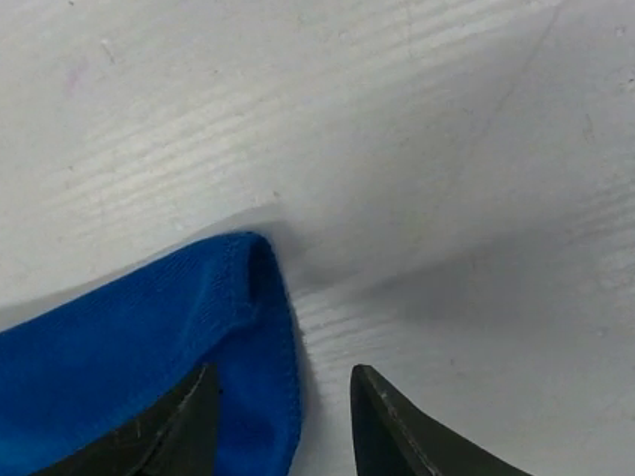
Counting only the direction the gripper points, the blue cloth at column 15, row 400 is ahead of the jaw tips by 0.03 m.
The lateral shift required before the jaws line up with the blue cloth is 0.10 m to the left.
